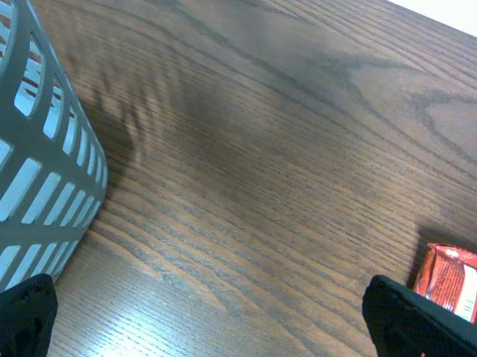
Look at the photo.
Left/right offset of the orange wrapper with respect to the end effector? Use meters. No need to be exact. Answer: right: 0.19 m
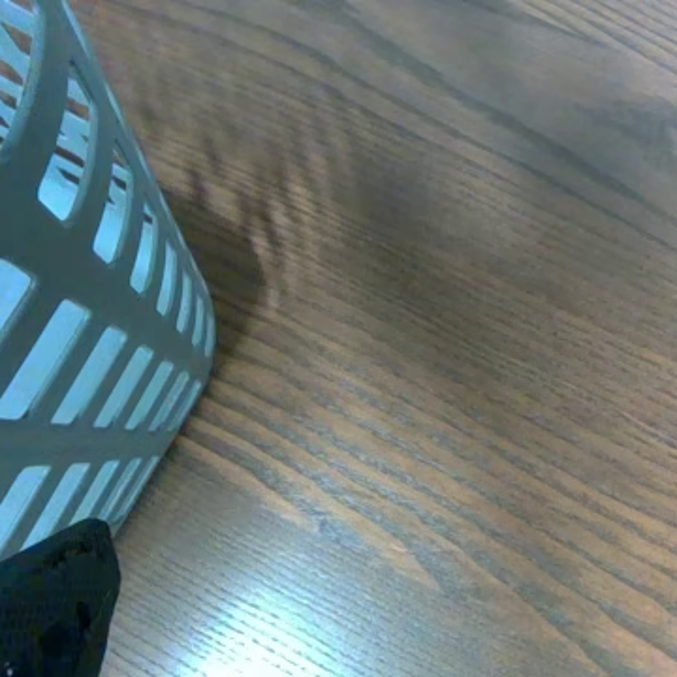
Left/right offset of the grey slatted basket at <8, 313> with respect to the end effector? Use meters. No need to be exact. Answer: left: 0.06 m
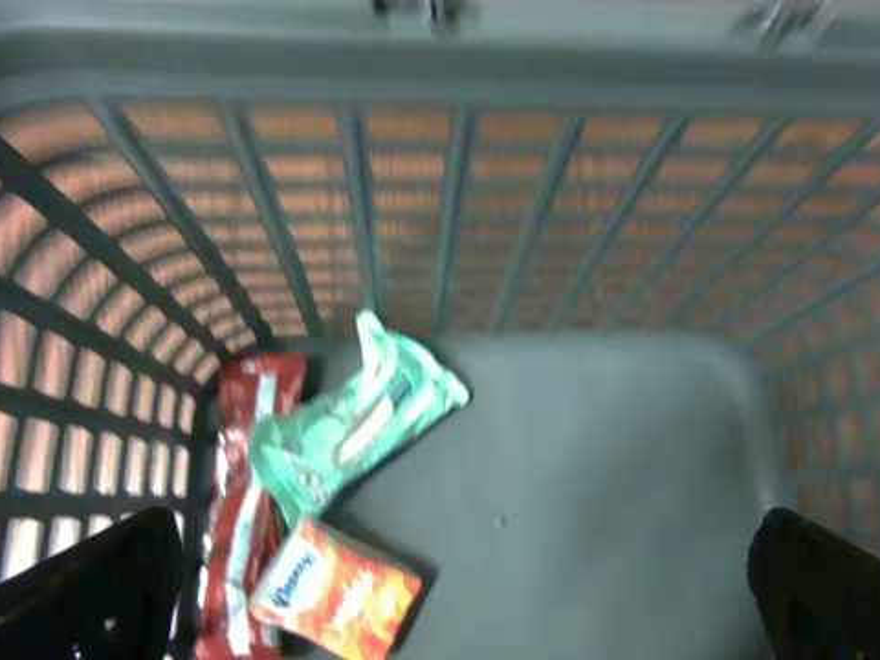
Left/right offset of the snack bag at <336, 594> with respect to the end effector? Use meters. No need to be exact. Answer: left: 0.07 m
